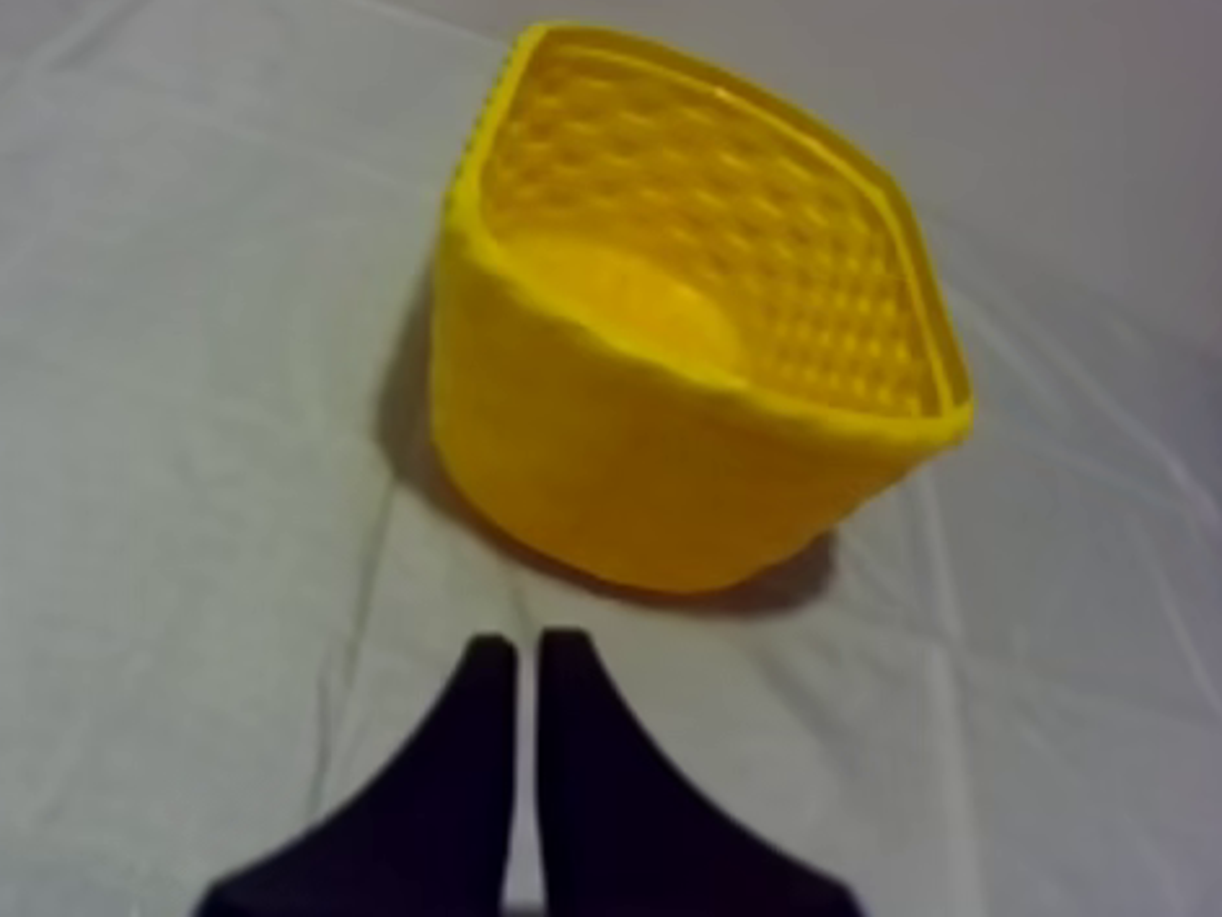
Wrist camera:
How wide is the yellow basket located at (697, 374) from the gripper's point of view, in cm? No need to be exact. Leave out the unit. 15
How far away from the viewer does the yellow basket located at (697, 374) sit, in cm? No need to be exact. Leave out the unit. 24
